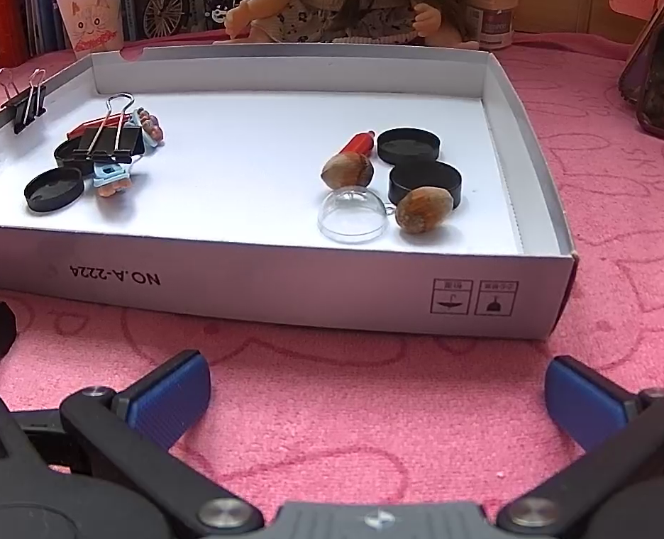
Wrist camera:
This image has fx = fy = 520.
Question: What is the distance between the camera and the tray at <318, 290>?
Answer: Approximately 166 mm.

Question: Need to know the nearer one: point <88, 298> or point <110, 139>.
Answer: Point <88, 298>.

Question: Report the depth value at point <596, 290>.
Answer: Approximately 188 mm.

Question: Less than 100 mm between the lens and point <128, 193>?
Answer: Nope.

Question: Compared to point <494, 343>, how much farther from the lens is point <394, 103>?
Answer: Approximately 157 mm.

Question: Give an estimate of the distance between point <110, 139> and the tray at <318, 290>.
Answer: Approximately 157 mm.

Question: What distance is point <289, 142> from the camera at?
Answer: Approximately 288 mm.

